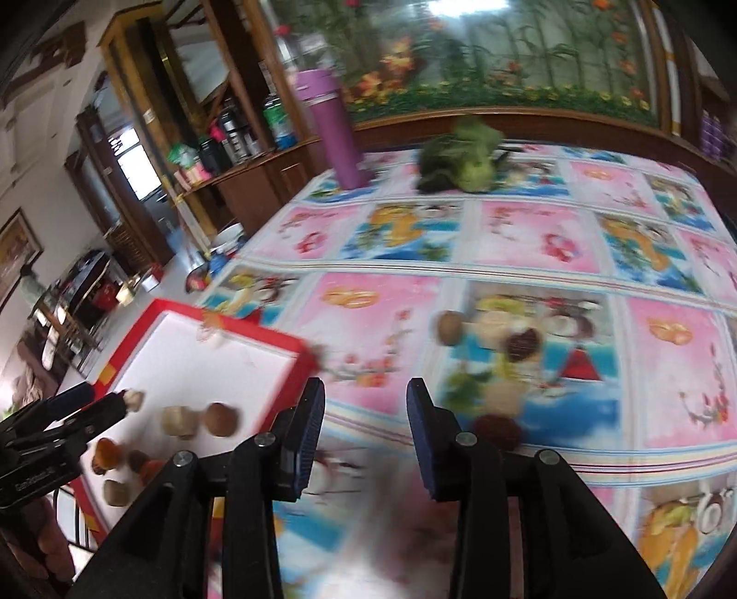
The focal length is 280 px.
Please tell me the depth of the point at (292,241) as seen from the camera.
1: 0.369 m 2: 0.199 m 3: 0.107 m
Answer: 1: 0.369 m
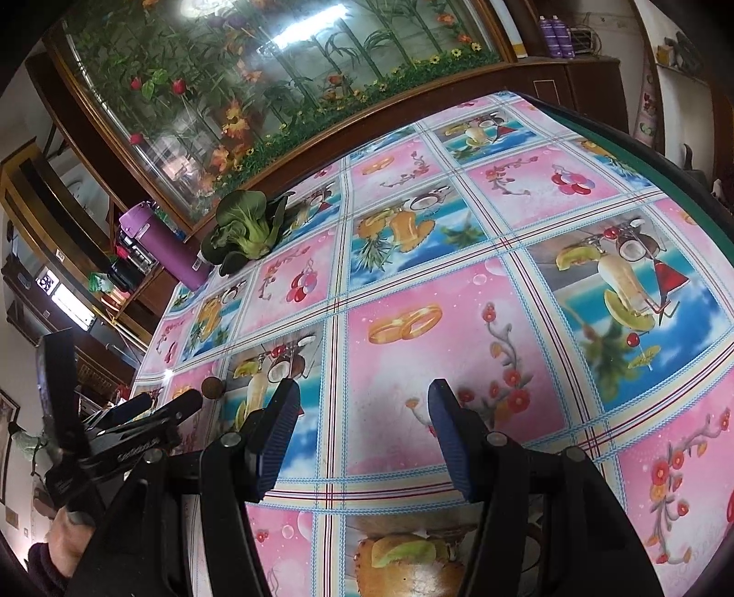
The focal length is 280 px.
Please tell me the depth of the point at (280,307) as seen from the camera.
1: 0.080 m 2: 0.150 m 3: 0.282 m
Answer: 3: 0.282 m
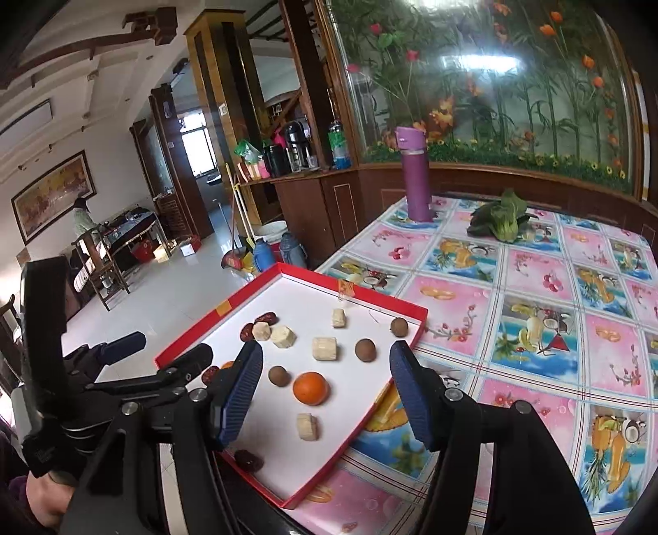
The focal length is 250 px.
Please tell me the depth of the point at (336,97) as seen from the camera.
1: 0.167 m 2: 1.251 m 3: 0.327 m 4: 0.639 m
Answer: 2: 1.251 m
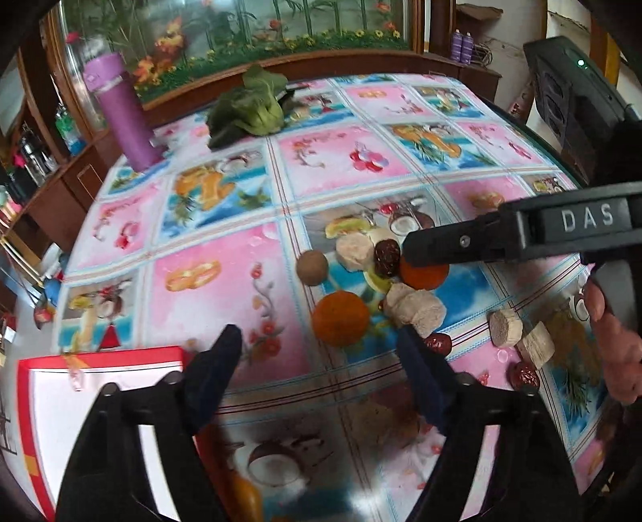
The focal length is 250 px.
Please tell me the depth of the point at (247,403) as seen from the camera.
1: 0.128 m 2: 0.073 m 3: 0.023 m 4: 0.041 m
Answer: 1: 0.128 m
